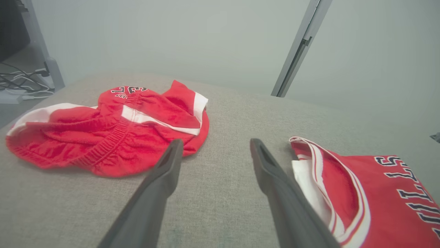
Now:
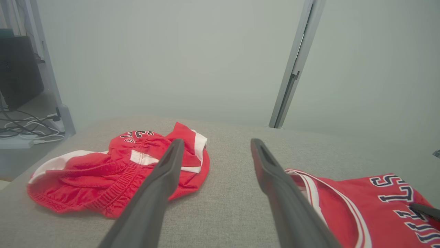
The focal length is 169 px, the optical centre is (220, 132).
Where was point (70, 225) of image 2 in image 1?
[56, 181]
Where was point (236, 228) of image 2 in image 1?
[234, 193]
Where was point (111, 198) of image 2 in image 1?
[100, 155]
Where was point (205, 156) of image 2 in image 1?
[205, 118]
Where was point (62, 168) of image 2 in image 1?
[46, 121]
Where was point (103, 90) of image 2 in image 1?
[94, 42]
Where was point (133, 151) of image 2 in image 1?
[125, 107]
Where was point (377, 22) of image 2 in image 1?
out of view
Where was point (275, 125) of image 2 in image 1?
[277, 95]
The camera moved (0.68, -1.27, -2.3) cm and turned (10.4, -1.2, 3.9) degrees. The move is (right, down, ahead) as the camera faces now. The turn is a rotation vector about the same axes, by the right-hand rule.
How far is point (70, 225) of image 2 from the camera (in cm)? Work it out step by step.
In image 1: (56, 181)
Lens distortion: too large to triangulate
Depth by eye: about 18.4 cm
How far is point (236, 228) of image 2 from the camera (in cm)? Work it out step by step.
In image 1: (234, 193)
Lens distortion: small
Corrected for the turn = (234, 193) rotated by (-10.4, 1.2, -3.9) degrees = (245, 229)
Parallax in x = 245 - 236 = 9 px, too small to triangulate
Depth by eye: about 20.4 cm
